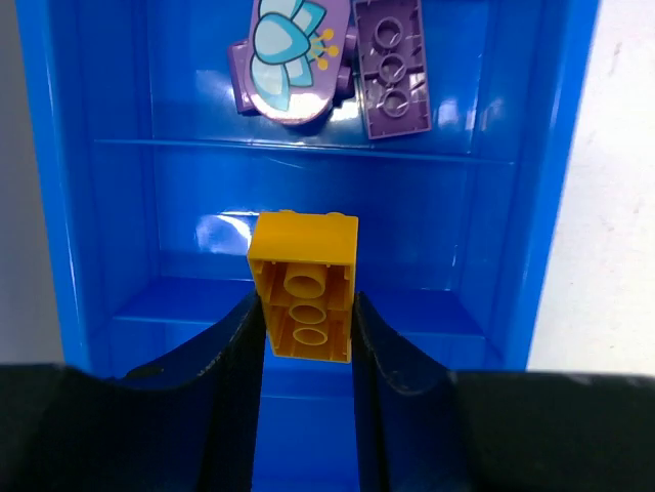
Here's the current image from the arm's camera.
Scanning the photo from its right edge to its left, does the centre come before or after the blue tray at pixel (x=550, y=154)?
After
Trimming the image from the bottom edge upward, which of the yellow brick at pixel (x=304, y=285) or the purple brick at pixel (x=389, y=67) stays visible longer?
The purple brick
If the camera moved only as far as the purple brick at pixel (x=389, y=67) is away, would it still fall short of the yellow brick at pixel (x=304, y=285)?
No
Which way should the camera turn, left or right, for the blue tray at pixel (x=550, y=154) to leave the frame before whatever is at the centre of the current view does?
Left
